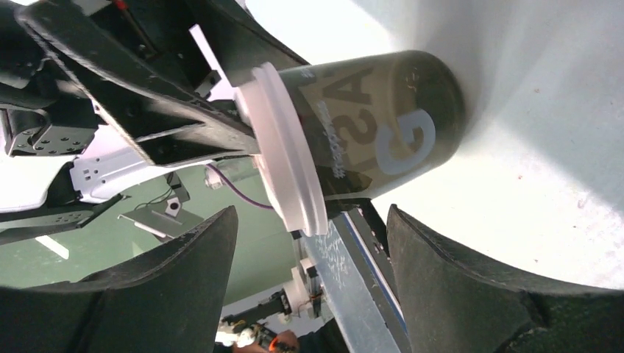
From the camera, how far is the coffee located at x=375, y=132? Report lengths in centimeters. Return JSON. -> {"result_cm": 13.5}
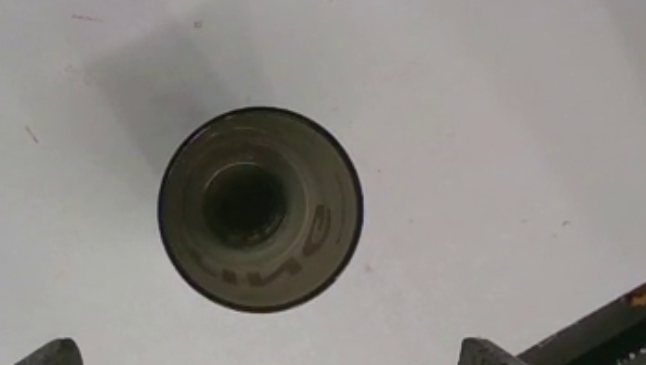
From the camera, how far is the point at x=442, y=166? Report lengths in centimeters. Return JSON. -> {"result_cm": 45.5}
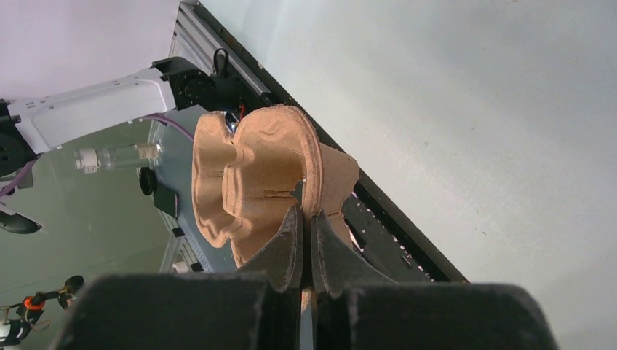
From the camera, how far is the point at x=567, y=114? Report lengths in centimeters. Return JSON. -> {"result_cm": 28.1}
